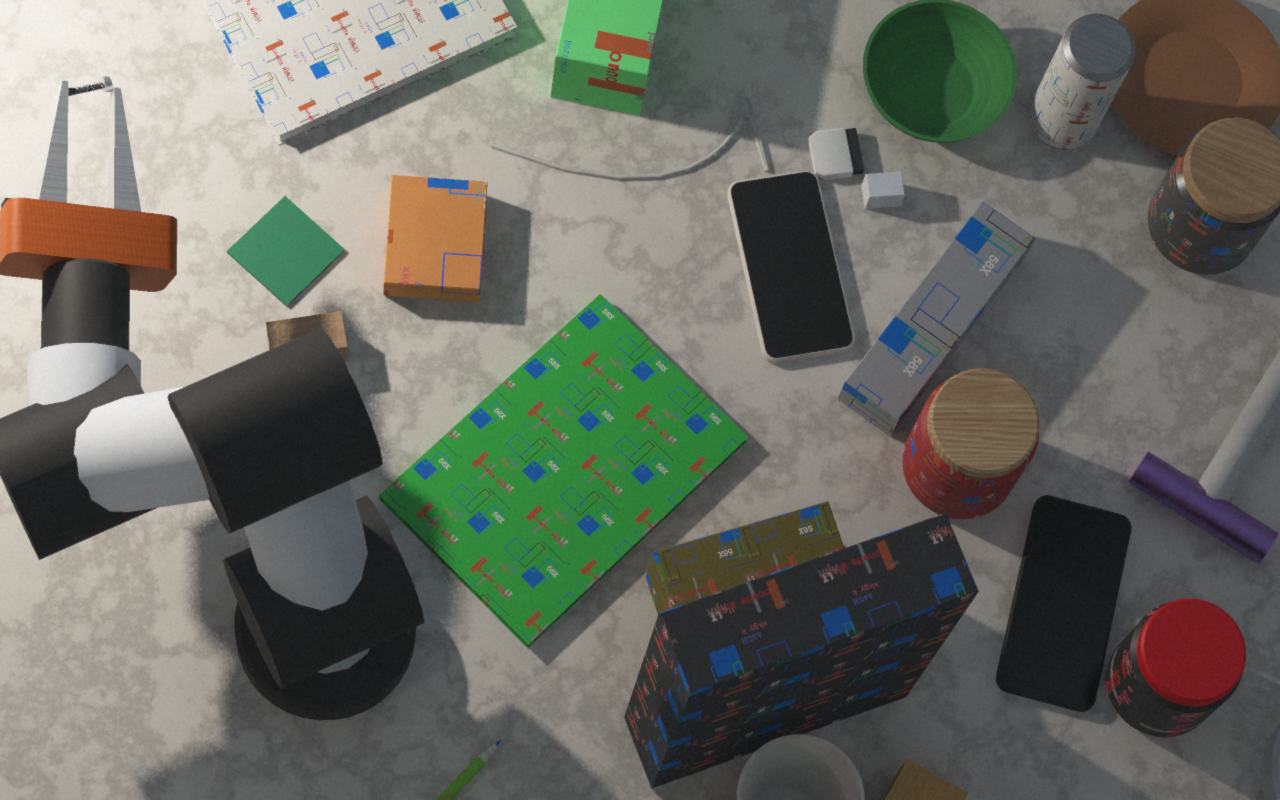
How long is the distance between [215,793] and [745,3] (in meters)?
0.72

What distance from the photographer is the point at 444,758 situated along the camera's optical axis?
223.5cm

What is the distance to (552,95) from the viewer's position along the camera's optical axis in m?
2.40

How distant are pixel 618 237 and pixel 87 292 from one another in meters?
0.43

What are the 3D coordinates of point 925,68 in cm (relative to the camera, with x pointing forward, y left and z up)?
(242.7, -21.6, 25.1)

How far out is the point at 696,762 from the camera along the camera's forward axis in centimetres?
220.5

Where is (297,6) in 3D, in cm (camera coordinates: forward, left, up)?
(238.7, 25.5, 29.3)

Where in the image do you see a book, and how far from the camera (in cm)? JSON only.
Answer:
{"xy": [563, 469], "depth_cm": 229.7}

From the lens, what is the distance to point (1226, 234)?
2312mm

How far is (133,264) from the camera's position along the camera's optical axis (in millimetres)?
2141

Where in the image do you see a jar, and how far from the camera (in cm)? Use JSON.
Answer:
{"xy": [1217, 197], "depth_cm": 229.0}

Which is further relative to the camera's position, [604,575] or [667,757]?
[604,575]

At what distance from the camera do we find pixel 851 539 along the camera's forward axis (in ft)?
7.58

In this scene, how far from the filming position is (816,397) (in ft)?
7.68

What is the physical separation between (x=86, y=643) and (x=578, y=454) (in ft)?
1.22

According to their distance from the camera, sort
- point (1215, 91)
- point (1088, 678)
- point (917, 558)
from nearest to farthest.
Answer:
point (917, 558)
point (1088, 678)
point (1215, 91)

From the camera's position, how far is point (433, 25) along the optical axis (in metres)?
2.39

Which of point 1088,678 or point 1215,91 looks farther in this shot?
point 1215,91

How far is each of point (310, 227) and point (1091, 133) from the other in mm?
586
